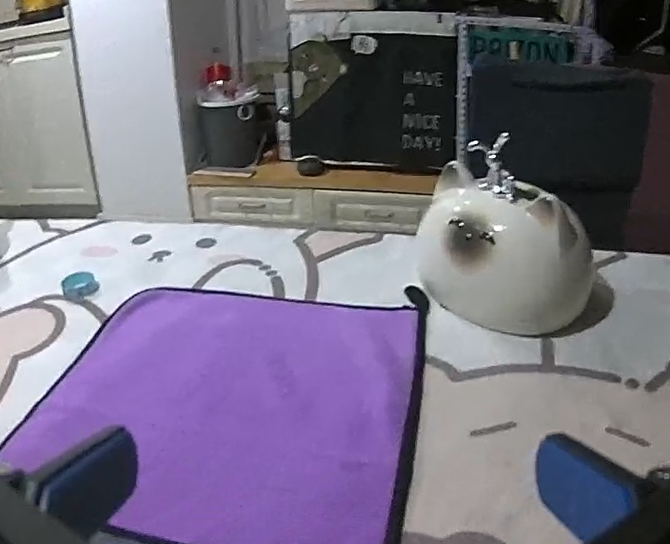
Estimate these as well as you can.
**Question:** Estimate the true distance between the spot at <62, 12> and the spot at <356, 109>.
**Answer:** 1.3 metres

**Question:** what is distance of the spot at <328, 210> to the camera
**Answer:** 2.3 metres

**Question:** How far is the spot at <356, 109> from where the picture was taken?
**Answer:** 2.2 metres

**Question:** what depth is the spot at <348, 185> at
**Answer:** 2.3 metres

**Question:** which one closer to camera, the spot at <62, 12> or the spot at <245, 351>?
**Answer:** the spot at <245, 351>

